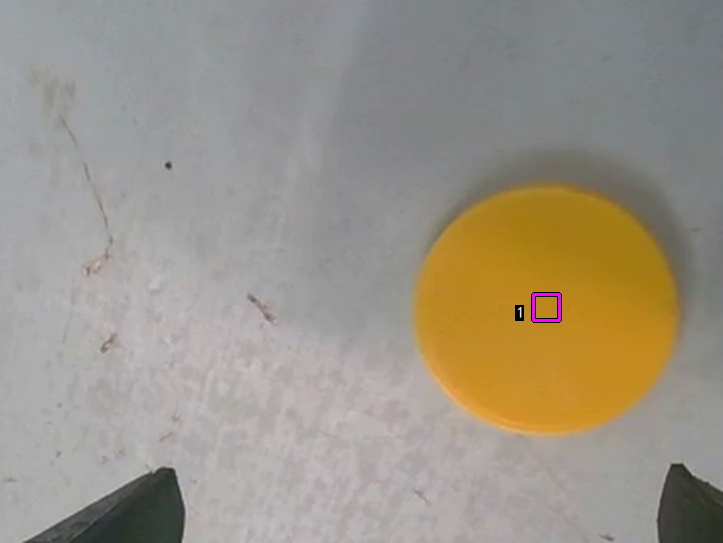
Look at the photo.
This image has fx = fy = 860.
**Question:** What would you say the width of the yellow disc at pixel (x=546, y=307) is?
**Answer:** 2 inches

